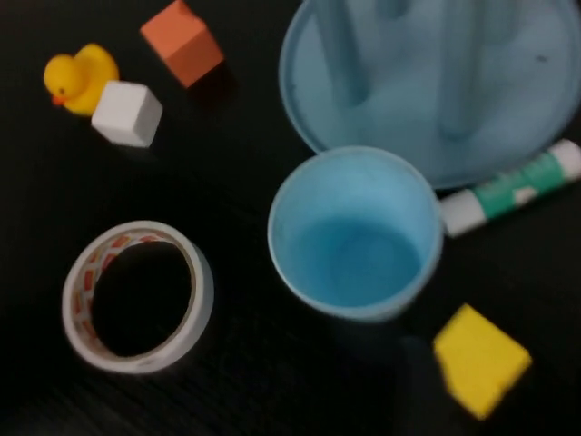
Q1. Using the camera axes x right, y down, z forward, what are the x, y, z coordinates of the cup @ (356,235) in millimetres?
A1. (41, 6, 307)

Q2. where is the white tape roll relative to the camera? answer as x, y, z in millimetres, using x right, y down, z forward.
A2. (-101, 7, 358)

